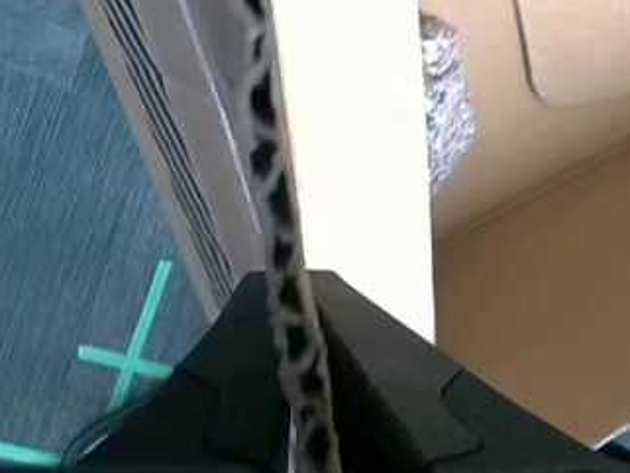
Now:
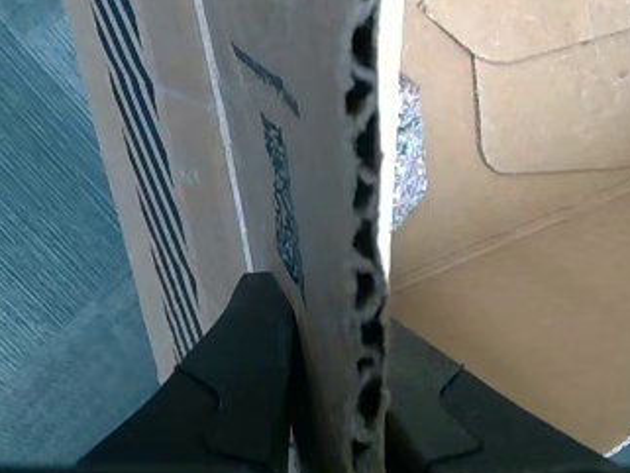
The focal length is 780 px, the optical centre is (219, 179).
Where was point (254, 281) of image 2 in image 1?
on the gripper
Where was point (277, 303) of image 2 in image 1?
on the gripper
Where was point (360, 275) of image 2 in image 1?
on the gripper
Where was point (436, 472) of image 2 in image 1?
on the gripper
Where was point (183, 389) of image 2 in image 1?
on the gripper
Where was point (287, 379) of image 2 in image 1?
on the gripper
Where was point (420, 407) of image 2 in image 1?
on the gripper
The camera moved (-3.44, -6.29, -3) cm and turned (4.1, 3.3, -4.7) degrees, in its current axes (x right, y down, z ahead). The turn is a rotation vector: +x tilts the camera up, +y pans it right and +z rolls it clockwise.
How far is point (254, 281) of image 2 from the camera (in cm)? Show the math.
In image 1: it moves with the camera, so can't triangulate
Depth by eye ~ 9.9 cm
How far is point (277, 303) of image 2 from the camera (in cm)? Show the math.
In image 1: it moves with the camera, so can't triangulate
Depth by eye ~ 9.1 cm
